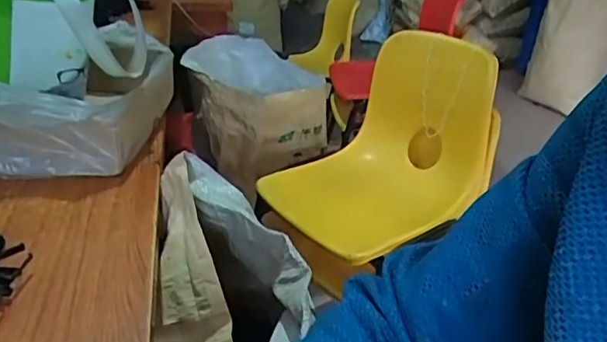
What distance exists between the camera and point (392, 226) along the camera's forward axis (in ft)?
3.53

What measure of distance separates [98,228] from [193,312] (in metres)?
0.14

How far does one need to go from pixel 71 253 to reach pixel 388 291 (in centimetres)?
35.2

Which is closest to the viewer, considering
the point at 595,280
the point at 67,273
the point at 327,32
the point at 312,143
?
the point at 595,280

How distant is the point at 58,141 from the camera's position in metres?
0.66

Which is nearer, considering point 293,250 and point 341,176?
point 293,250

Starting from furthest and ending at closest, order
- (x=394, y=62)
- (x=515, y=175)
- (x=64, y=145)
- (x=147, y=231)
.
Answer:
1. (x=394, y=62)
2. (x=64, y=145)
3. (x=147, y=231)
4. (x=515, y=175)

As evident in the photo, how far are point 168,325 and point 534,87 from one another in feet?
6.64

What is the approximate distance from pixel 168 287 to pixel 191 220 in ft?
0.26

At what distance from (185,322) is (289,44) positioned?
2011 millimetres

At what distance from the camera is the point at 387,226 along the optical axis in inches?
42.74

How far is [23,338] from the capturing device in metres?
0.45

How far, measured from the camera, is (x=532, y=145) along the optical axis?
2578 mm

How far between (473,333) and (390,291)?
0.183 ft

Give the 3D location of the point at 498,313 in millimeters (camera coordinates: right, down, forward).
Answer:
(106, 77, 298)

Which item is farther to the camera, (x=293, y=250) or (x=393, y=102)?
(x=393, y=102)

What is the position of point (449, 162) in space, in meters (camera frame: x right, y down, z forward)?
(0.276, -0.017, 1.034)

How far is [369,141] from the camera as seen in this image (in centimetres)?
115.4

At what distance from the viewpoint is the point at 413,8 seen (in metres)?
2.59

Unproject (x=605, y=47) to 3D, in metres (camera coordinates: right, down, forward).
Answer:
(1.180, -0.483, 2.141)

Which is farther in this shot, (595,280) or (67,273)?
(67,273)

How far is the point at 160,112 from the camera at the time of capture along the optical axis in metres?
0.84

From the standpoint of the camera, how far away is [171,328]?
592 mm
